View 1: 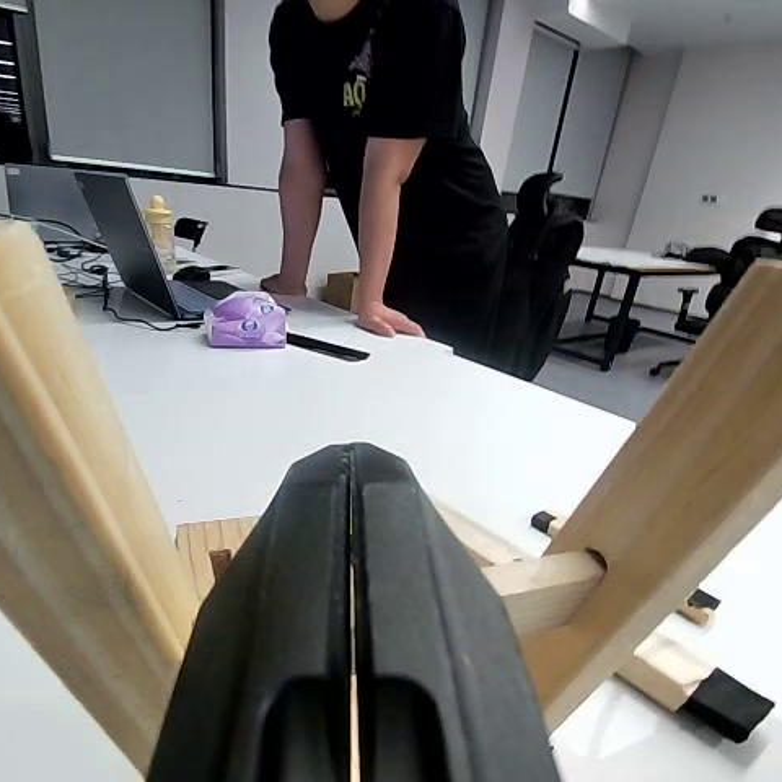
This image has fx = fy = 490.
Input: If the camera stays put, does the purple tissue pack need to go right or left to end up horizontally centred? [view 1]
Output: right
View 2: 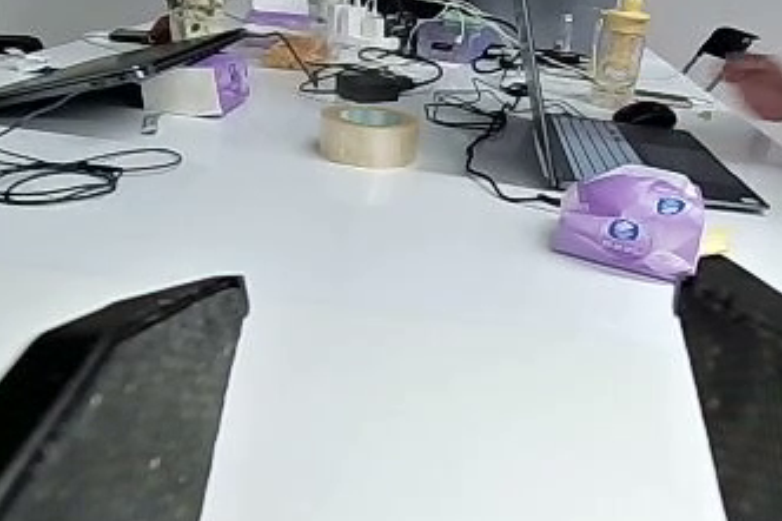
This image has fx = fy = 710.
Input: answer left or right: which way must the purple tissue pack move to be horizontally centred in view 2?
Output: left
